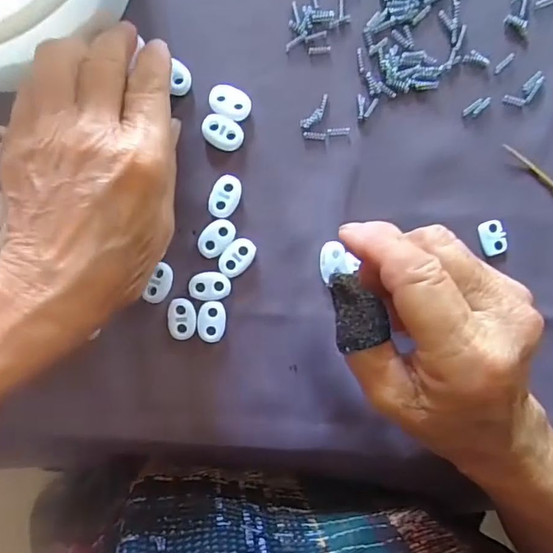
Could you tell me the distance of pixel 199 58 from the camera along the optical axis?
27.0cm

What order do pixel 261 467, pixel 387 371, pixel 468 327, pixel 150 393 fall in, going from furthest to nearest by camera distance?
pixel 261 467 → pixel 150 393 → pixel 387 371 → pixel 468 327

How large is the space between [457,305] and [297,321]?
107mm

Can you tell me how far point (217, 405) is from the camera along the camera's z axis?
269 millimetres

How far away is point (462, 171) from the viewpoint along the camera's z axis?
275mm

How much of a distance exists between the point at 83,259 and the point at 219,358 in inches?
3.96

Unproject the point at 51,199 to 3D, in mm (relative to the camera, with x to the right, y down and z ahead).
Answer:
(-94, -31, 199)

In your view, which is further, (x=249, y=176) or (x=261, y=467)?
(x=261, y=467)

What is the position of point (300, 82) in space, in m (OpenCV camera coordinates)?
(0.012, -0.102, 0.274)

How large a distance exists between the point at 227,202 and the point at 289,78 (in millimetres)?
75

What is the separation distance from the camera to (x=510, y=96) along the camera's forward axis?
27.9 cm

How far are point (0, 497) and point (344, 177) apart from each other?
525mm

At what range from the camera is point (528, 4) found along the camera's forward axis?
280 millimetres

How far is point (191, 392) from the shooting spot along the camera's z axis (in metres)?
0.268

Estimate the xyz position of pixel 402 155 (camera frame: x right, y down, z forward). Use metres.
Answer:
(0.067, -0.064, 0.274)

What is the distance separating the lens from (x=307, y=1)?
0.900 feet

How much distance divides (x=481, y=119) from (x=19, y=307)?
0.252 metres

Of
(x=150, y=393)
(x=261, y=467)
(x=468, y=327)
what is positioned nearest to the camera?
(x=468, y=327)

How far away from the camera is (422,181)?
27.3 cm

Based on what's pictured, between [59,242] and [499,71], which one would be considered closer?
[59,242]

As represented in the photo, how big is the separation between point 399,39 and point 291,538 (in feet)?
0.910

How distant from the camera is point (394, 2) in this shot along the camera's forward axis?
27.6cm

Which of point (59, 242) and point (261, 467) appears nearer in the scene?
point (59, 242)
